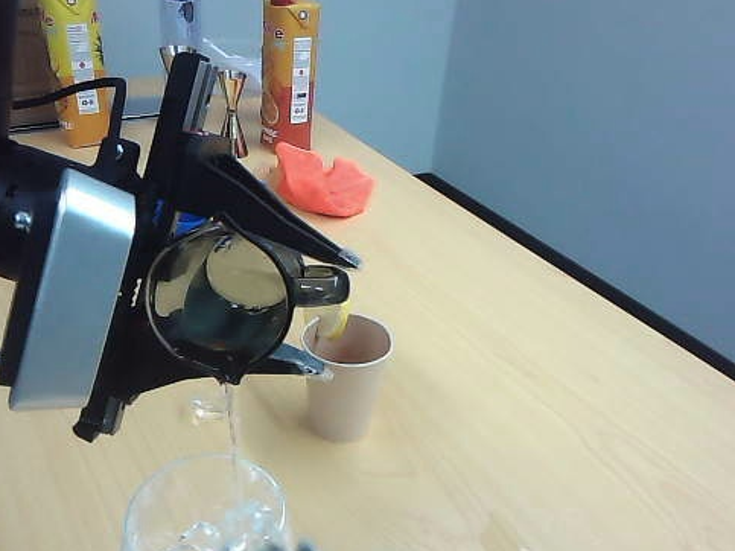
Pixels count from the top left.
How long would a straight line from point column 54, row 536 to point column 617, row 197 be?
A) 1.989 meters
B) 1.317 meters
A) 1.989 meters
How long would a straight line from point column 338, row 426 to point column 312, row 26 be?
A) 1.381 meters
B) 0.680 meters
B) 0.680 meters
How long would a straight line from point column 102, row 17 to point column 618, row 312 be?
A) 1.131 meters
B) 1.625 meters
B) 1.625 meters
